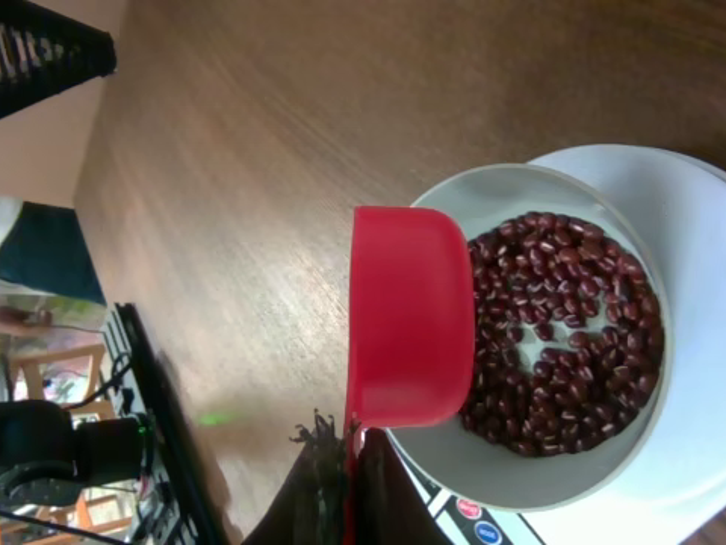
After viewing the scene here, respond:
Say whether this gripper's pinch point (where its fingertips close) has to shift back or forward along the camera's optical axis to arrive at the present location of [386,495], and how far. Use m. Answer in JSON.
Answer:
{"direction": "back", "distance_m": 0.029}

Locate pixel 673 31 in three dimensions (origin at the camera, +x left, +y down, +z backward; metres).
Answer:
(-0.137, -0.106, -0.215)

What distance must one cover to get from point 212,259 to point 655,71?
1.314 feet

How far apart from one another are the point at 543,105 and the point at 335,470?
0.779ft

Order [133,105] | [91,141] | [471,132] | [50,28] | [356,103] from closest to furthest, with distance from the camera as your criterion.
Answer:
[50,28]
[471,132]
[356,103]
[133,105]
[91,141]

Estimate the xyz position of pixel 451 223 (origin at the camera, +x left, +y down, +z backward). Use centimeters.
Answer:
(-2.1, -1.2, -11.8)

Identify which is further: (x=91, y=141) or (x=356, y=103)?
(x=91, y=141)

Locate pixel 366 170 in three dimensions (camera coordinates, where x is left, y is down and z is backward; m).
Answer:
(-0.003, -0.072, -0.346)

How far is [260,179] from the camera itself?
44.0cm

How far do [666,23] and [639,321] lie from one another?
0.463 ft

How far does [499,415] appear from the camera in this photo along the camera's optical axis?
0.204 metres

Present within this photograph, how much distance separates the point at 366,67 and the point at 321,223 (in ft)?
0.387

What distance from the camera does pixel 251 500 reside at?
414 millimetres

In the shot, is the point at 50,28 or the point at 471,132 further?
the point at 471,132

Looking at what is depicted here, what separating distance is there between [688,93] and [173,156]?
52.5 cm

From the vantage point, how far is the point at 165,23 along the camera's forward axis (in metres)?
0.629

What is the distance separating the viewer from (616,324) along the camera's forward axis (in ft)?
0.587

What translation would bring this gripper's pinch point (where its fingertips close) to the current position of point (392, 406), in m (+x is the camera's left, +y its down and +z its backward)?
(-0.008, -0.006, -0.011)

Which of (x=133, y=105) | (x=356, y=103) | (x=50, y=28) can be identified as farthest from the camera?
(x=133, y=105)

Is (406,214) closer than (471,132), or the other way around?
(406,214)

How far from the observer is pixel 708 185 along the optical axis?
17.0cm

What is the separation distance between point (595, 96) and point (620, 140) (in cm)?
2.7

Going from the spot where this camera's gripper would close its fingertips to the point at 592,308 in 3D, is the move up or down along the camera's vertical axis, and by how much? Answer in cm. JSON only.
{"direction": "up", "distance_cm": 2.1}

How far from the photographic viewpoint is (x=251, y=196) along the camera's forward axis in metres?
0.450

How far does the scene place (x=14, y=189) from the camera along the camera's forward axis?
0.819 meters

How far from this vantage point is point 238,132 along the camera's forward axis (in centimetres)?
47.5

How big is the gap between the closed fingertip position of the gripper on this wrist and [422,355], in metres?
0.024
